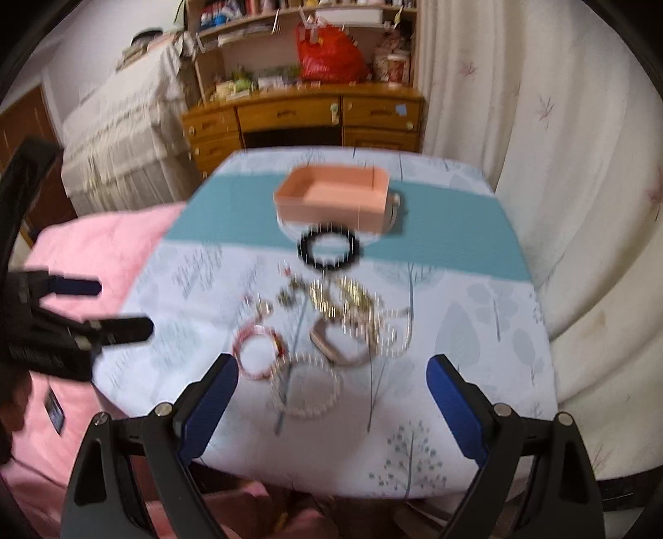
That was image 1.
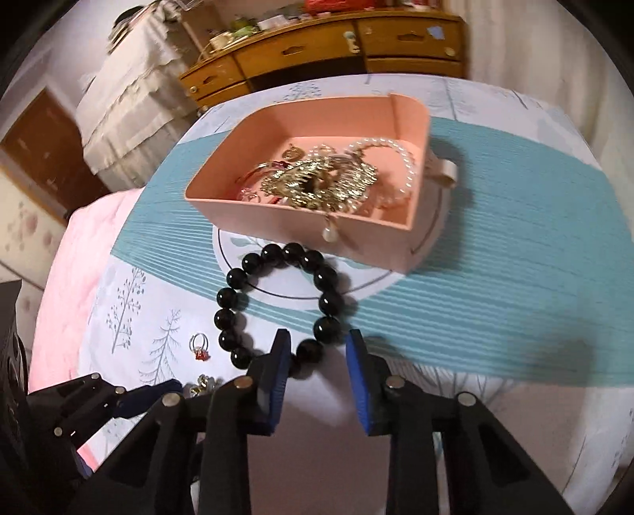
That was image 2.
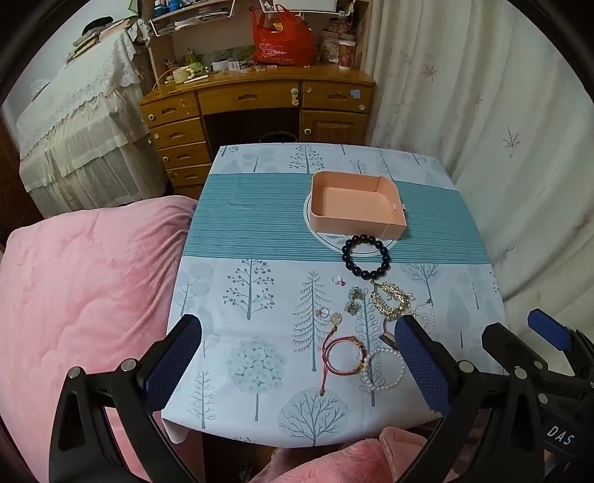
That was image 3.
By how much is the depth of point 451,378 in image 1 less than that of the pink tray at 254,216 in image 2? 5.7 centimeters
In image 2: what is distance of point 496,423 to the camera 5.0 centimeters
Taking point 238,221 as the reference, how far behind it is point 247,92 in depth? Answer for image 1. 51.4 centimeters
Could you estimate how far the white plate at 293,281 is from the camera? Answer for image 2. 15.9 centimeters
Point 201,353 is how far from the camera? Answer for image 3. 30.7 centimeters
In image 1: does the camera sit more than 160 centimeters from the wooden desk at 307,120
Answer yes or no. no
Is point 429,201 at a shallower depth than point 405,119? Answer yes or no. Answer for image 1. yes
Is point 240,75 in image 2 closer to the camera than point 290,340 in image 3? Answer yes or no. no
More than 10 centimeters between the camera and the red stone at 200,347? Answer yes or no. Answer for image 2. yes
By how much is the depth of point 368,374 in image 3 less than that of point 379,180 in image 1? 12.9 centimeters
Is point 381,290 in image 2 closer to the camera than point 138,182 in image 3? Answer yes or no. yes
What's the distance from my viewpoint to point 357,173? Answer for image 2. 13.7 centimeters
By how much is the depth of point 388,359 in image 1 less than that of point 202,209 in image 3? 19.0 centimeters
